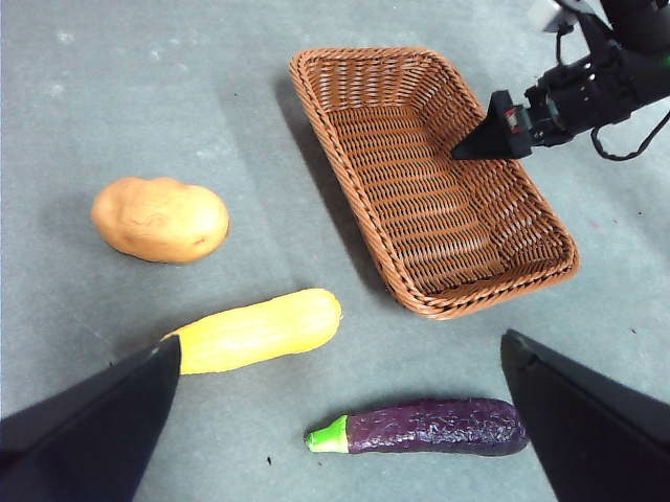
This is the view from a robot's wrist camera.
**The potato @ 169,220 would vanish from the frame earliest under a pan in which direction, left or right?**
Right.

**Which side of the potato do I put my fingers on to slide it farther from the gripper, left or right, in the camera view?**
Right.

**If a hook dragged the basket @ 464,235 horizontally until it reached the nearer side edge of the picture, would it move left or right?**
Right.

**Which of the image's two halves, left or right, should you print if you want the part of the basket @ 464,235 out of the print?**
Left.

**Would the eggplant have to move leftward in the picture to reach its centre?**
Yes.

